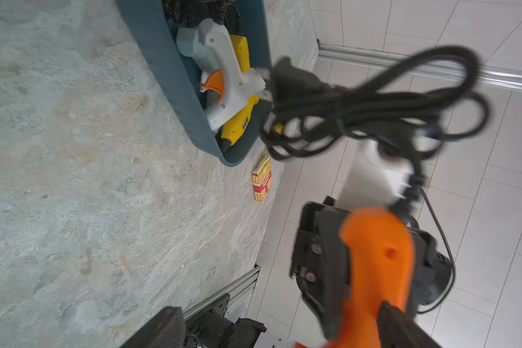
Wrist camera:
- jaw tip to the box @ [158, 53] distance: 9.1 in
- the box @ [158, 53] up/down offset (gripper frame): 3.4 in up
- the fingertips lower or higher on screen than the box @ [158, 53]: lower
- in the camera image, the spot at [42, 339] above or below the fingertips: below
